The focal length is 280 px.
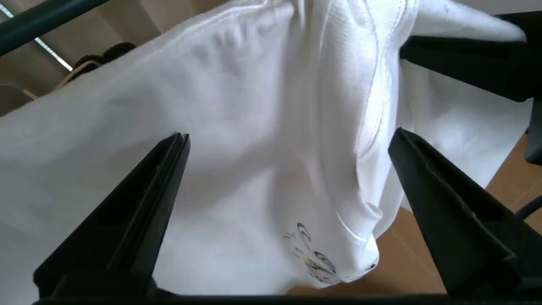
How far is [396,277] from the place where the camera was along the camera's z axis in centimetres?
113.1

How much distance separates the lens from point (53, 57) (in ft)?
1.59

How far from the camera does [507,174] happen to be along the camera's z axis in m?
1.23

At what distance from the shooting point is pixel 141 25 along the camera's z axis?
0.55 metres

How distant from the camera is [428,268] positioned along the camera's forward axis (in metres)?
1.12

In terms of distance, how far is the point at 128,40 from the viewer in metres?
0.56

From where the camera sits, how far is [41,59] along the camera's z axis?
474mm

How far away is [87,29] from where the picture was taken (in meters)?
0.50

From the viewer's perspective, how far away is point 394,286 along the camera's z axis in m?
1.11
